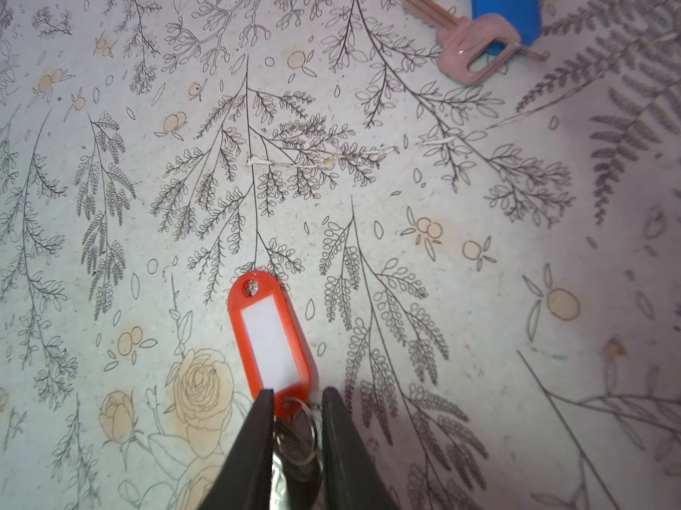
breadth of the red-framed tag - 22 mm
